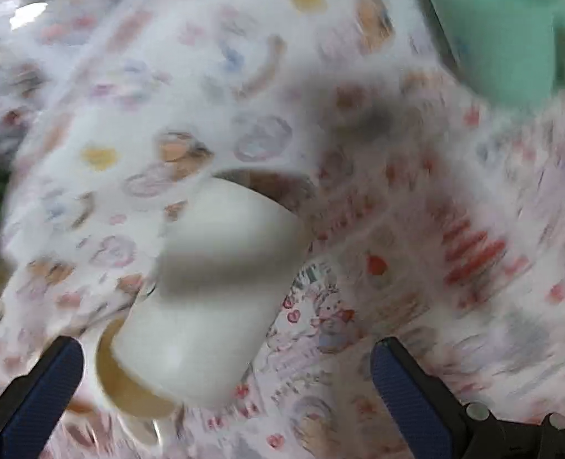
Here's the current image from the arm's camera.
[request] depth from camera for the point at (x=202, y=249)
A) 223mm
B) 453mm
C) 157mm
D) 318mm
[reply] C
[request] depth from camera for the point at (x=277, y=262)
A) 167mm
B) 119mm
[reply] A
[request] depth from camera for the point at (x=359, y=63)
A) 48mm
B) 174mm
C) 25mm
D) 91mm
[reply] B
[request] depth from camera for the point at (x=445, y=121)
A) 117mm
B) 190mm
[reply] B
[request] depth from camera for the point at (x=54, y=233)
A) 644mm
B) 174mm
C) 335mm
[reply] B
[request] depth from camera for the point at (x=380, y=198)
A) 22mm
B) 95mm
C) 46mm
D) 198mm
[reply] D
